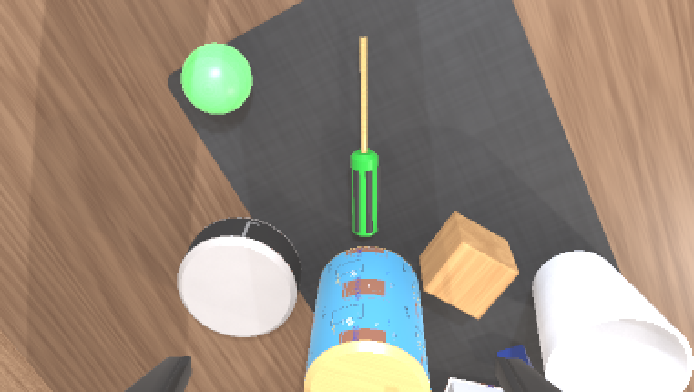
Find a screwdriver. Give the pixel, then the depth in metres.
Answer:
(363, 170), 0.389 metres

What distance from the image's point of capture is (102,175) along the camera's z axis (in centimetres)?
42.0

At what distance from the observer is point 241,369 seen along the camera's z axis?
495 millimetres

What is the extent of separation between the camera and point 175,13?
1.206 ft

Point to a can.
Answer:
(368, 345)

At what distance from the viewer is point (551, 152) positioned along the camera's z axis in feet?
1.305

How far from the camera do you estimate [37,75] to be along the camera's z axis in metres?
0.389

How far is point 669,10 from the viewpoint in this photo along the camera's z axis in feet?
1.170

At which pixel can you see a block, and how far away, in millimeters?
(467,265), 388 millimeters

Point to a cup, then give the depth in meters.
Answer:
[609, 352], 0.419 meters

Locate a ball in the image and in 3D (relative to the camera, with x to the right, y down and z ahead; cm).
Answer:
(215, 79), at (-7.7, -6.7, 34.1)

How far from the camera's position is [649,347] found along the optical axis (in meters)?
0.396
